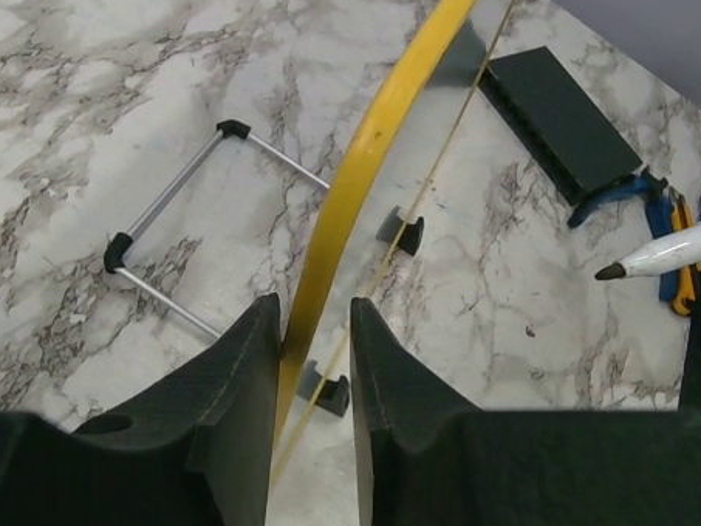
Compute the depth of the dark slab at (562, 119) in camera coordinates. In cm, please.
Looks like 57.3 centimetres.
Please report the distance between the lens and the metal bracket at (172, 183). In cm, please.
Maybe 40.4 centimetres.
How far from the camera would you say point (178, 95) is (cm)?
Roughly 44.7 centimetres.
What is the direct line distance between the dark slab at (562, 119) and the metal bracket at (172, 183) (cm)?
It's about 37.3 centimetres.
